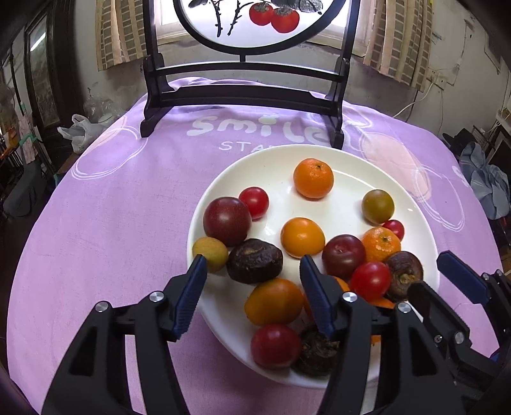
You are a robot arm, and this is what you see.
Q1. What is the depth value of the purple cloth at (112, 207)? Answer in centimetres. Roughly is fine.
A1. 20 centimetres

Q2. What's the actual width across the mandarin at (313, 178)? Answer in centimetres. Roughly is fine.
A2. 5 centimetres

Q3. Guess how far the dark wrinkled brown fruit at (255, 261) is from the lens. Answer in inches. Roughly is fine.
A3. 5 inches

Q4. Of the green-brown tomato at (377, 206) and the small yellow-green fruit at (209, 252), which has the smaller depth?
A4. the small yellow-green fruit

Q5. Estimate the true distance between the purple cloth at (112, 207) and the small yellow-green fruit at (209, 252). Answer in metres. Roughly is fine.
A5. 0.16 metres

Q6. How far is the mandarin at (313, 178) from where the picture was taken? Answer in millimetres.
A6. 194 millimetres

